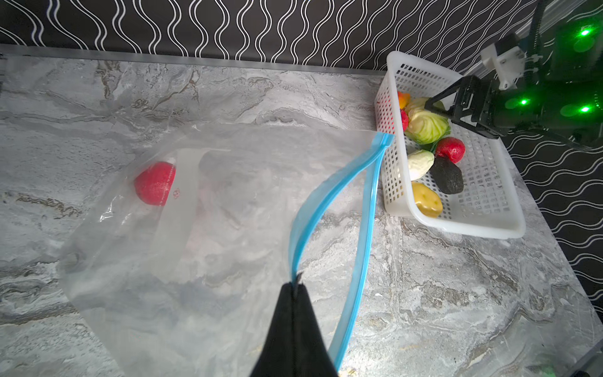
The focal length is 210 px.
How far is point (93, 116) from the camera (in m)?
0.33
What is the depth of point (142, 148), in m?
0.34
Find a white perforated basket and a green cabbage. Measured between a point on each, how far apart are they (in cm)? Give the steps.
White perforated basket: pixel (482, 212), depth: about 43.5 cm
Green cabbage: pixel (428, 124), depth: about 44.6 cm
Difference across the image: about 20.3 cm
Depth difference = 44.6 - 43.5 = 1.1 cm
Distance = sqrt(difference across the image^2 + depth difference^2) = sqrt(20.3^2 + 1.1^2) = 20.3 cm
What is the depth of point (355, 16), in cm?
46.0
